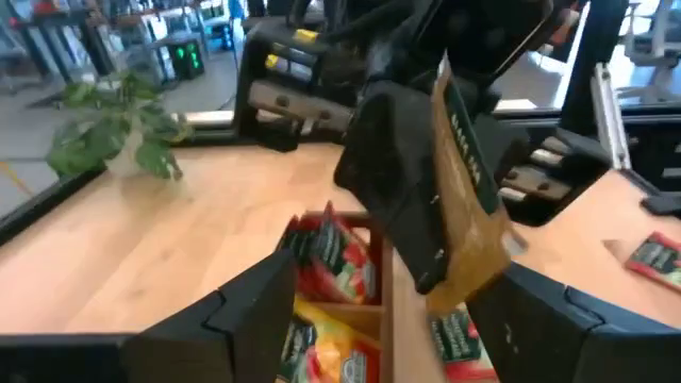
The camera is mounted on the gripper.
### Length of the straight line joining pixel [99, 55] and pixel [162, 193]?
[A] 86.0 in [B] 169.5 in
B

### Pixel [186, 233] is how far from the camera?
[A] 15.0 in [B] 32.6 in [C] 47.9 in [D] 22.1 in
A

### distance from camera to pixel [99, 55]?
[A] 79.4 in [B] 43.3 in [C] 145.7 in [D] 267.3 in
C

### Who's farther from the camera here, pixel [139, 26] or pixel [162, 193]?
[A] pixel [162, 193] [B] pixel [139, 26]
B

